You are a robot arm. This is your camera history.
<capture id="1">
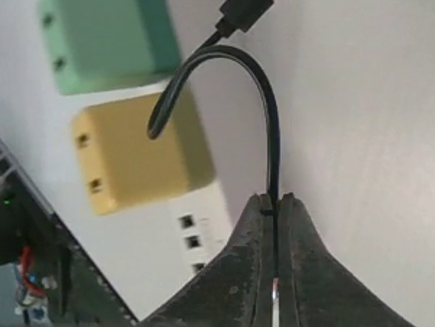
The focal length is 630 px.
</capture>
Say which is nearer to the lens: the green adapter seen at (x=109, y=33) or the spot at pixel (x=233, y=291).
spot at pixel (x=233, y=291)
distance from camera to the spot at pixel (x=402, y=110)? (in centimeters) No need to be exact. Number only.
20
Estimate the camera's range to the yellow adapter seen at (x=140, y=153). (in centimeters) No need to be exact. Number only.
24
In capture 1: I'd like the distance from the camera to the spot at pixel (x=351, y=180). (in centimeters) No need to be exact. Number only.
23
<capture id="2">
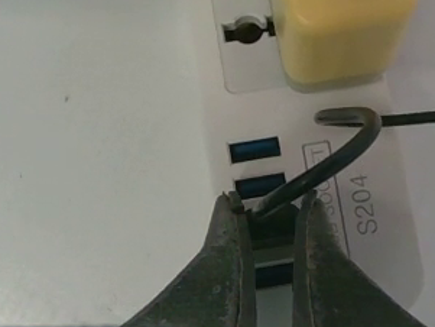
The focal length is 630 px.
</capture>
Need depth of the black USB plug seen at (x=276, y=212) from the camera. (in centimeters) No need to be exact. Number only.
13
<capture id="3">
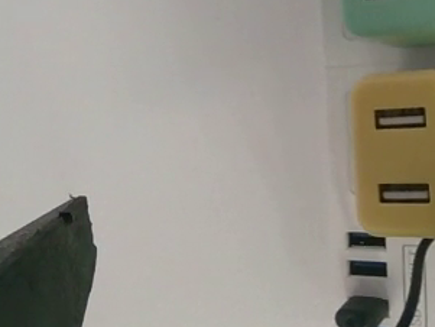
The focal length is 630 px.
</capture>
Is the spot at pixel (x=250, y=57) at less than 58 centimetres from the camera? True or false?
True.
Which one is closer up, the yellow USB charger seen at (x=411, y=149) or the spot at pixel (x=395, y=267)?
yellow USB charger seen at (x=411, y=149)
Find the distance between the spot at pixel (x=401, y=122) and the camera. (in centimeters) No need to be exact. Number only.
14
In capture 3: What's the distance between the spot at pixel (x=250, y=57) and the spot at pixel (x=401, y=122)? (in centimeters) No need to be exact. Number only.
10
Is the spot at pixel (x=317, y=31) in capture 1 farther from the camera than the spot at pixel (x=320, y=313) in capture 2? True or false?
True.
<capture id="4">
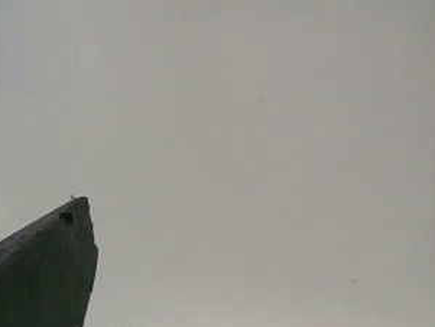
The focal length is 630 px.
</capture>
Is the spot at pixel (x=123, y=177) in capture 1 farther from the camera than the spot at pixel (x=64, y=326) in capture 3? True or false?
True.
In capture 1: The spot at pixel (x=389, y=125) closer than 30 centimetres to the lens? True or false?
True.
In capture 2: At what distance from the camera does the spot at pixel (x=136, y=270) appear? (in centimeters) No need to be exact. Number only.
19
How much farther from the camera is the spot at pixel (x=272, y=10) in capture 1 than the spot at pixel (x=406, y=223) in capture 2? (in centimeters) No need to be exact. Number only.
7
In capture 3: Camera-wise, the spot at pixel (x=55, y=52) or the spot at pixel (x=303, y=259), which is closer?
spot at pixel (x=303, y=259)
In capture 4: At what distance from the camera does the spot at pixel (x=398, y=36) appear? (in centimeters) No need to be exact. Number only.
31
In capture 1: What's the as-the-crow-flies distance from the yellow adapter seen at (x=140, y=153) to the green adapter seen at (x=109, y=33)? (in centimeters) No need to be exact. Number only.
5
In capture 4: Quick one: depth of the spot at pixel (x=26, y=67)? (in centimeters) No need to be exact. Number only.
43
